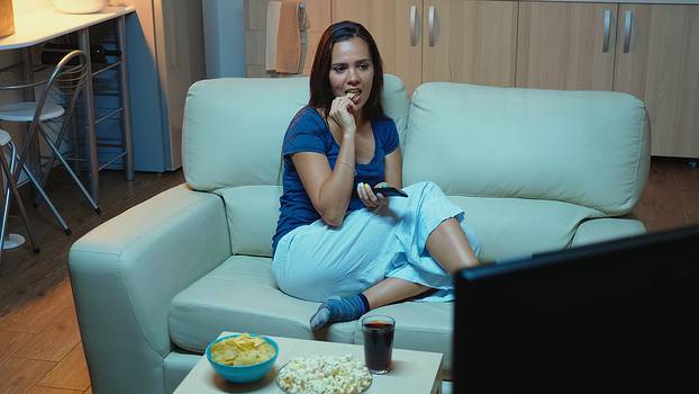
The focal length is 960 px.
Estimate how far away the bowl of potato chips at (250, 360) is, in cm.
202.9
